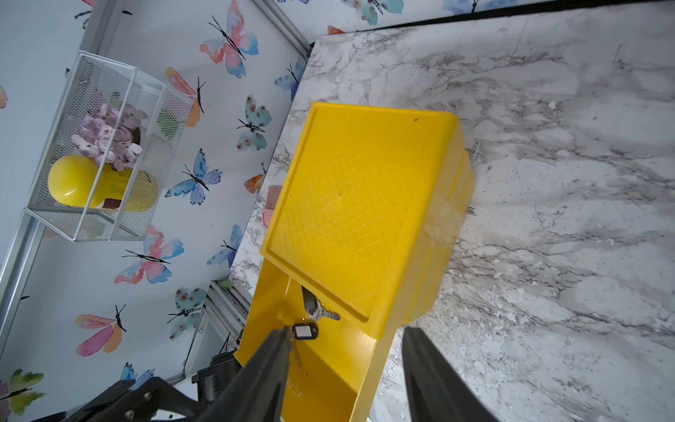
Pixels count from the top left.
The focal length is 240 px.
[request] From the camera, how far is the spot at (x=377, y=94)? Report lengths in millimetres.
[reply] approx. 536 millimetres
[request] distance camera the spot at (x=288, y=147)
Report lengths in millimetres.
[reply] approx. 665 millimetres
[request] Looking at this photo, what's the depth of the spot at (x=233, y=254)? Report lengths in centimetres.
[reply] approx. 77.1 centimetres
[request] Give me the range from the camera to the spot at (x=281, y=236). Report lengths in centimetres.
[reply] approx. 30.0 centimetres
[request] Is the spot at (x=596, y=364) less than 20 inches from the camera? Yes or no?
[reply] yes
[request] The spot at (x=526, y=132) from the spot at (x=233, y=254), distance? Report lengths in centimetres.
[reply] approx. 79.3 centimetres
